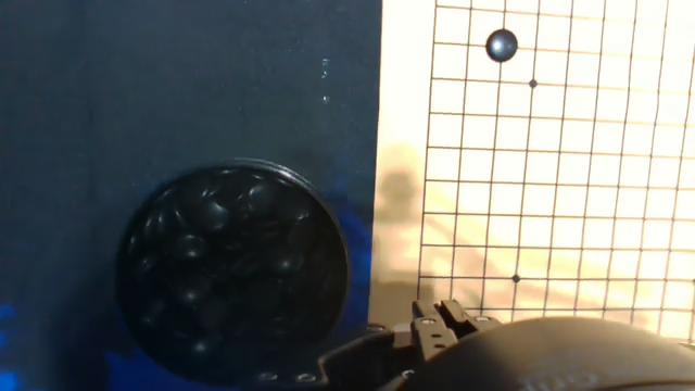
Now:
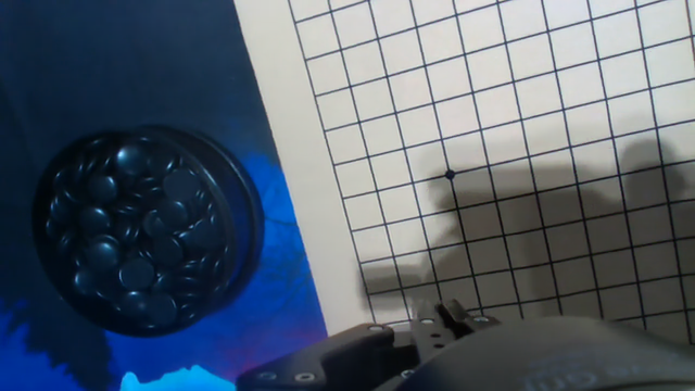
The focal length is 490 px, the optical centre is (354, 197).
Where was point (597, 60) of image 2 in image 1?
[643, 218]
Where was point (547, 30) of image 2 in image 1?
[617, 186]
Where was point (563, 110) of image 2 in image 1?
[611, 249]
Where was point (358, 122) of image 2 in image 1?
[455, 213]
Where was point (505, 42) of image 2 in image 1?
[586, 185]
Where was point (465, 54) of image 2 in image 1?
[555, 184]
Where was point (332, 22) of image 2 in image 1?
[461, 123]
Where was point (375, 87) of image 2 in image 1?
[478, 188]
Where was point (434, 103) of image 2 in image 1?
[521, 216]
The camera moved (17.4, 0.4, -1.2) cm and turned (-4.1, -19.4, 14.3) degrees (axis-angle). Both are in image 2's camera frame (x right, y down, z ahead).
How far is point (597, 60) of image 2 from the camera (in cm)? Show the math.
Same point in image 1: (643, 218)
Lens distortion: small
With the camera's turn undone = (643, 218) rotated by (4.1, 19.4, -14.3) degrees = (927, 62)
Shift in x = 927 - 597 = 330 px
Pixels from centre = 927 - 354 = 573 px
Depth = (focal length × move right - pixels from centre × move ahead) / shift = (490 × 17.4 - 573 × (-1.2)) / 330 = (8526 - (-687.6)) / 330 = 9213.6 / 330 = 27.9 cm
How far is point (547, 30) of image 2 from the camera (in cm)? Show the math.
Same point in image 1: (617, 186)
Lens distortion: small
With the camera's turn undone = (617, 186) rotated by (4.1, 19.4, -14.3) degrees = (873, 32)
Shift in x = 873 - 547 = 326 px
Pixels from centre = 873 - 354 = 519 px
Depth = (focal length × move right - pixels from centre × move ahead) / shift = (490 × 17.4 - 519 × (-1.2)) / 326 = (8526 - (-622.8)) / 326 = 9148.8 / 326 = 28.1 cm
